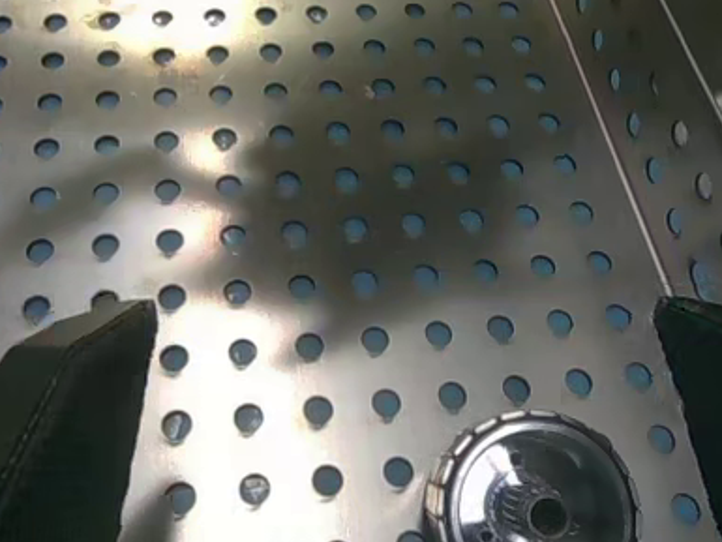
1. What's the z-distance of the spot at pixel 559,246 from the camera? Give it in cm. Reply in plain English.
The distance between the lens and the spot at pixel 559,246 is 18.9 centimeters.
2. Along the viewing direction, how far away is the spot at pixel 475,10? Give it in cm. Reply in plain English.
The distance from the camera to the spot at pixel 475,10 is 22.8 centimeters.
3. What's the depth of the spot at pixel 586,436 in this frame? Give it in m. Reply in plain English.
The spot at pixel 586,436 is at a depth of 0.152 meters.
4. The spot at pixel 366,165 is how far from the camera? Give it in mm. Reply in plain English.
The spot at pixel 366,165 has a depth from the camera of 193 millimeters.
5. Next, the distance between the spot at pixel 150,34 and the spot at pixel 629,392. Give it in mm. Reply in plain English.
A straight line from the spot at pixel 150,34 to the spot at pixel 629,392 would be 158 millimeters long.
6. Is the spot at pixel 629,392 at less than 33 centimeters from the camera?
yes
